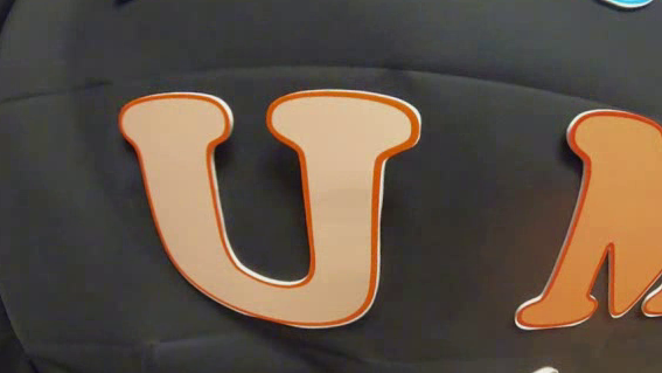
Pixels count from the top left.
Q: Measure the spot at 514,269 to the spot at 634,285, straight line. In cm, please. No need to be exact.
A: 19
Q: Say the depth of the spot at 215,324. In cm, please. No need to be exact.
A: 41
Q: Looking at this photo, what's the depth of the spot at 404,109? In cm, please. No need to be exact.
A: 29
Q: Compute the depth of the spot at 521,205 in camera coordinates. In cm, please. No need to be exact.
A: 32
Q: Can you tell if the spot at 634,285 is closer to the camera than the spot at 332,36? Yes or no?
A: no
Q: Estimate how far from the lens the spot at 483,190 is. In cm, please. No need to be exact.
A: 32
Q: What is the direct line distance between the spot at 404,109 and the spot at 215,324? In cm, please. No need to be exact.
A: 35
